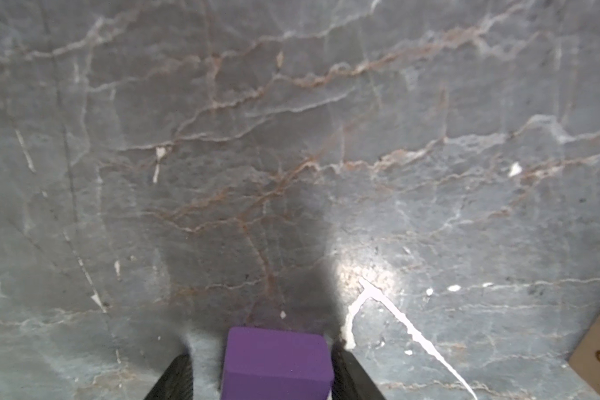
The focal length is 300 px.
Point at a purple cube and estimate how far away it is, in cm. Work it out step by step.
Location: (274, 389)
Edges: (220, 387), (328, 396)
Apparent size = √((328 − 220)² + (396 − 387)²) = 108 px
Actual size ≈ 2.9 cm
Depth = focal length × actual size ÷ apparent size = 300 × 2.9 ÷ 108 = 8.1 cm
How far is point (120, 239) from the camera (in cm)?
7.8
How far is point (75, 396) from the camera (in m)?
0.099
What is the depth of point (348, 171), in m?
0.074
